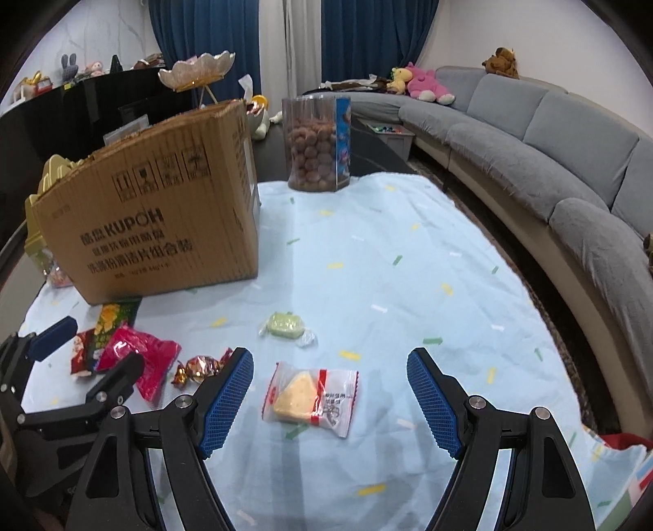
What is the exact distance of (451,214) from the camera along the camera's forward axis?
0.305 m

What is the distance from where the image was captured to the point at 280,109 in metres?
1.992

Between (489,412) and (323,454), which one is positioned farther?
(323,454)

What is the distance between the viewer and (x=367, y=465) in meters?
0.121

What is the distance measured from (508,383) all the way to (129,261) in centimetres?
34.1

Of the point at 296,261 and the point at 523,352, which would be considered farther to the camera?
the point at 296,261

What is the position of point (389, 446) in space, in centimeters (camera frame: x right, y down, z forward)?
(3.7, 10.2, 12.8)

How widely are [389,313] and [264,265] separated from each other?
0.128 metres

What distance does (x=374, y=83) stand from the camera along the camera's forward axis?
63.98 inches

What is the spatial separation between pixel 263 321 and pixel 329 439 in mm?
106

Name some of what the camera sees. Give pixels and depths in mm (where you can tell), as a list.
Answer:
- KUPOH cardboard box [163, 229]: 168 mm
- yellow wedge [311, 395]: 147 mm
- green wrapped candy [286, 325]: 186 mm
- grey sofa [531, 143]
- red packet [155, 353]: 156 mm
- foil candy [198, 366]: 149 mm

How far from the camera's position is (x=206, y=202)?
6.43 inches

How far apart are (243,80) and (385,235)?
74.7cm

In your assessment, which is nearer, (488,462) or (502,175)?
(488,462)

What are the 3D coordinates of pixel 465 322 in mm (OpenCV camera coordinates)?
(114, 35, 189)

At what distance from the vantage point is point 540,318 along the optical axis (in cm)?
19.0

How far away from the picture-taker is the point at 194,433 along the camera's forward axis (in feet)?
0.202

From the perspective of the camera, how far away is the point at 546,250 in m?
0.582
